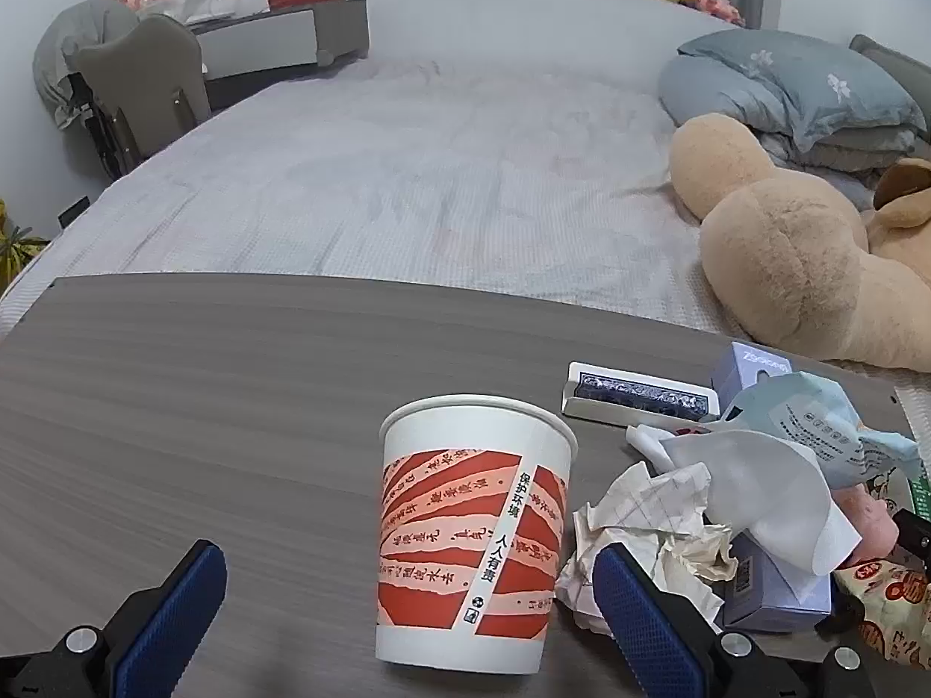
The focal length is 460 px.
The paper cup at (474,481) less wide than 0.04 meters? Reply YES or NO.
NO
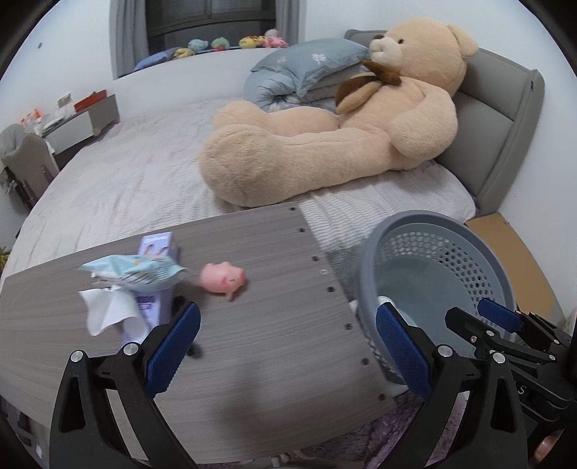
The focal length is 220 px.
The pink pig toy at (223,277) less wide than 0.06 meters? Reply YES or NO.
YES
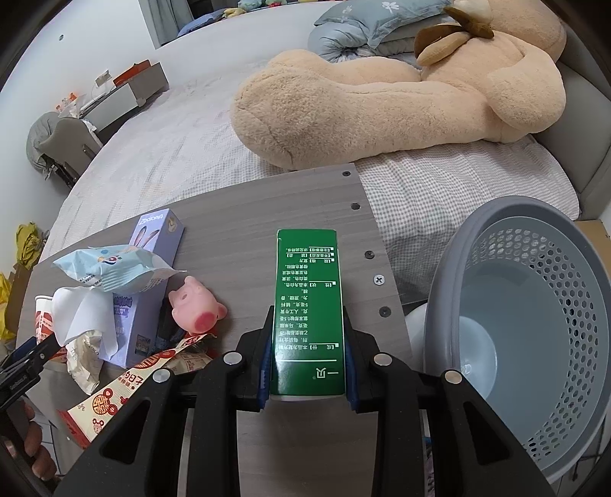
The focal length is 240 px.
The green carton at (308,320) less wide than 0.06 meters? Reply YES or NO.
YES
